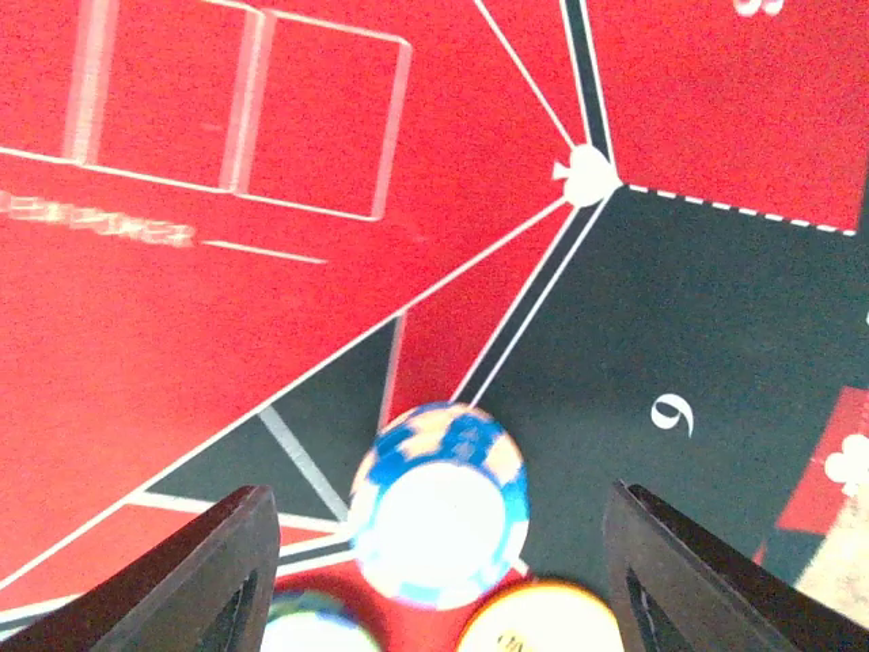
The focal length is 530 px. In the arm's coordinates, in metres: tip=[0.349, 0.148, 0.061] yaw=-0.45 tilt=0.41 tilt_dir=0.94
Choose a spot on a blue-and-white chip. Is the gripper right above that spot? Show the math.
Blue-and-white chip: at (441, 503)
Going straight down, the gripper lands at: (432, 477)
Gap right in the picture: about 0.002 m
Gap up in the picture: about -0.006 m
Picture right, in the arm's axes = (cos(yaw), sin(yaw)) = (cos(-0.45), sin(-0.45)) = (0.900, -0.435)
Picture up, in the arm's axes = (-sin(yaw), cos(yaw)) = (0.435, 0.900)
Move = gap right * picture right + gap up * picture up = 0.002 * (0.900, -0.435) + (-0.006) * (0.435, 0.900) = (-0.001, -0.006) m
Target = tip + move = (0.349, 0.148) + (-0.001, -0.006) = (0.348, 0.142) m
Distance to move = sqrt((-0.001)^2 + (-0.006)^2) = 0.006 m
Lined up (within 0.02 m)? 0.006 < 0.02, so yes
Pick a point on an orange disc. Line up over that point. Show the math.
Orange disc: at (543, 620)
Going straight down, the gripper lands at: (432, 477)
Gap right in the picture: about 0.031 m
Gap up in the picture: about -0.045 m
Picture right, in the arm's axes = (cos(yaw), sin(yaw)) = (cos(-0.45), sin(-0.45)) = (0.900, -0.435)
Picture up, in the arm's axes = (-sin(yaw), cos(yaw)) = (0.435, 0.900)
Move = gap right * picture right + gap up * picture up = 0.031 * (0.900, -0.435) + (-0.045) * (0.435, 0.900) = (0.008, -0.054) m
Target = tip + move = (0.349, 0.148) + (0.008, -0.054) = (0.357, 0.094) m
Distance to move = sqrt(0.008^2 + (-0.054)^2) = 0.055 m
Lined up before moving (within 0.02 m)? 0.055 >= 0.02, so no
